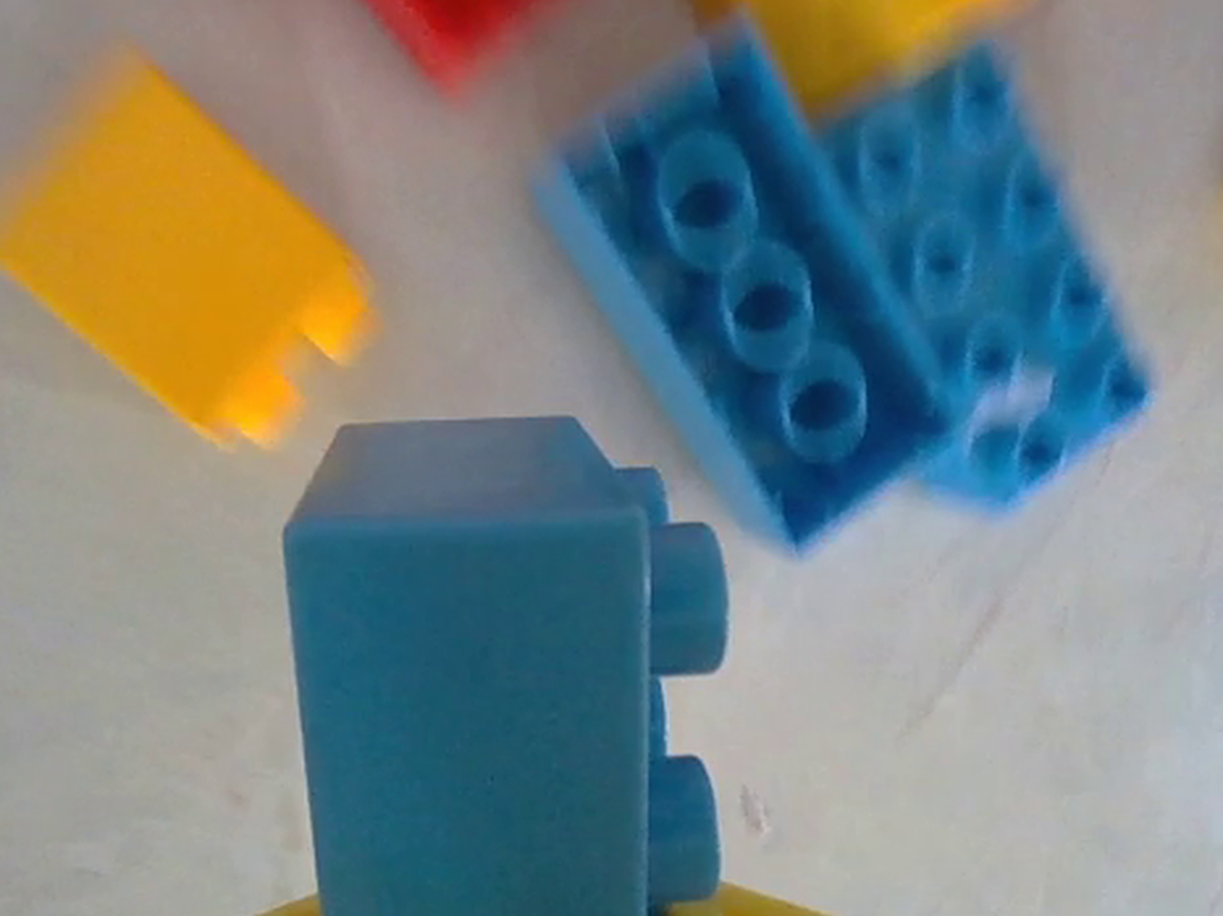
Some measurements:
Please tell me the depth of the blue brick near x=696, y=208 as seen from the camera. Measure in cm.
13.6 cm
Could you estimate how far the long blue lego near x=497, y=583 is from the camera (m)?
0.054 m
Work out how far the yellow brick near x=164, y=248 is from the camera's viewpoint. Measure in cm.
12.9 cm
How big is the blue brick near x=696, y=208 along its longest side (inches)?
2.5 in
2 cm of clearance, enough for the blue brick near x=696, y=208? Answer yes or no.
No
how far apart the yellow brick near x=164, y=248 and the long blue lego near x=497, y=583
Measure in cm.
9.5 cm
